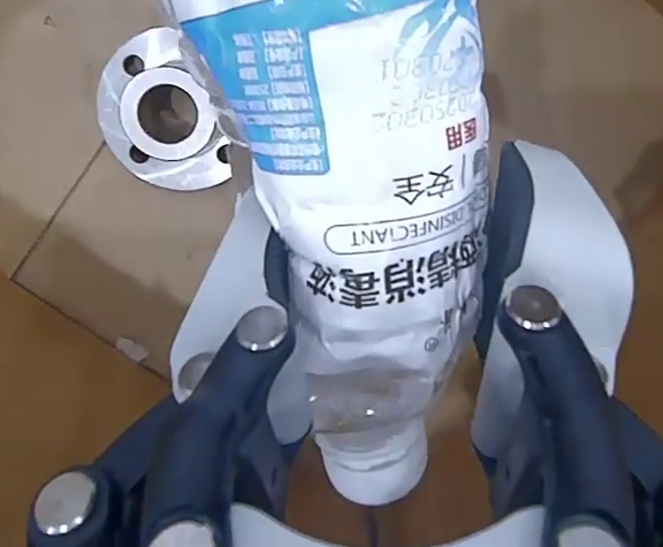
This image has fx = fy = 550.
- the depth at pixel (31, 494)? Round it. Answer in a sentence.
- That's 18 cm.
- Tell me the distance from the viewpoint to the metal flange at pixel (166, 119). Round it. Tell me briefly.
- 20 cm or so.
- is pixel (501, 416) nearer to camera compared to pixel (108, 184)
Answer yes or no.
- Yes.
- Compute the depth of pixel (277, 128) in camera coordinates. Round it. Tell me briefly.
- Looks like 9 cm.
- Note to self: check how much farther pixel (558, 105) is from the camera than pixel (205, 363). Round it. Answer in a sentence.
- My estimate is 10 cm.
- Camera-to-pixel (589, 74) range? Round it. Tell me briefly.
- About 18 cm.
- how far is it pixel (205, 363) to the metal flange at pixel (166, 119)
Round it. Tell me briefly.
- Looks like 14 cm.
